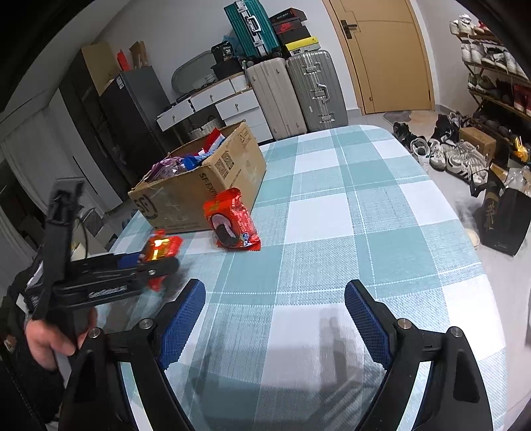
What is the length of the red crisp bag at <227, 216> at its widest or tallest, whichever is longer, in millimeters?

I'd say 78 mm.

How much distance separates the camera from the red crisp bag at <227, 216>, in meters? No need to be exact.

It's roughly 0.25 m from the lens.

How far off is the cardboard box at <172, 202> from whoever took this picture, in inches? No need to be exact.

It's roughly 12 in from the lens.

